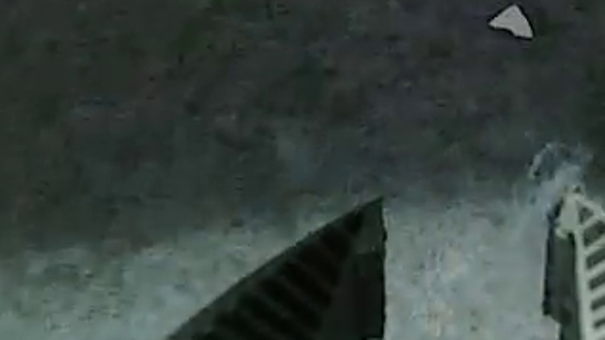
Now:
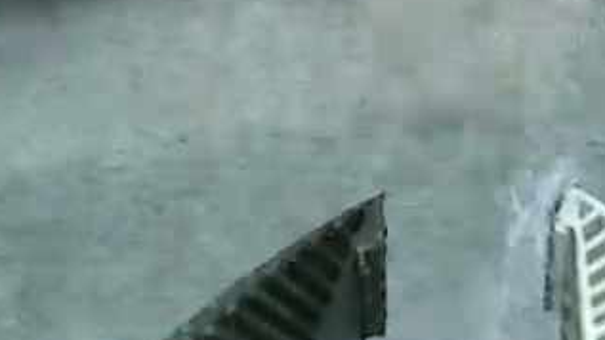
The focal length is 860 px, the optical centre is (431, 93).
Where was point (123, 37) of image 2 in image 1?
hidden
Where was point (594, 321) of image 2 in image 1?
on the gripper
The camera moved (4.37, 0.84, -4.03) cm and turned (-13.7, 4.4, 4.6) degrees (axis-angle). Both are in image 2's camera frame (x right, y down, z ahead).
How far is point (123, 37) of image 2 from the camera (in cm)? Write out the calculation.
Same point in image 1: hidden, so can't triangulate
Estimated depth ≈ 25.2 cm
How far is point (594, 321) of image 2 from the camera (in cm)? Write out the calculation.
Same point in image 1: it moves with the camera, so can't triangulate
Estimated depth ≈ 10.0 cm
